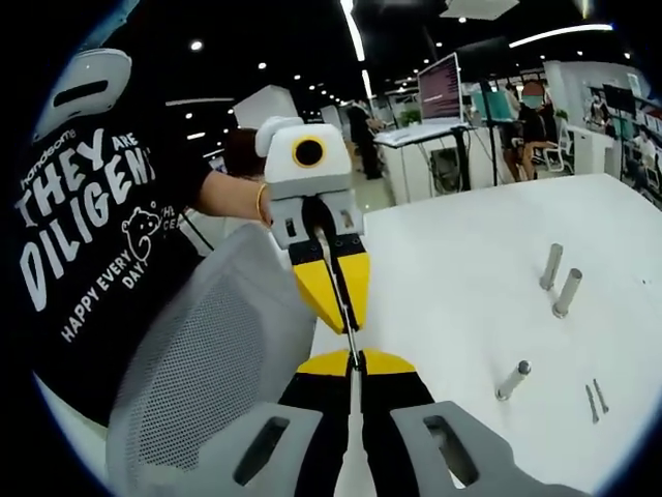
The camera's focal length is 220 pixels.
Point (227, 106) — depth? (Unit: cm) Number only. 314.9
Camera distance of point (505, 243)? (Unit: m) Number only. 0.310
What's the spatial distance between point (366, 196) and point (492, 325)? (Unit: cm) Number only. 296.3
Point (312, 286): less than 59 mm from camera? nope
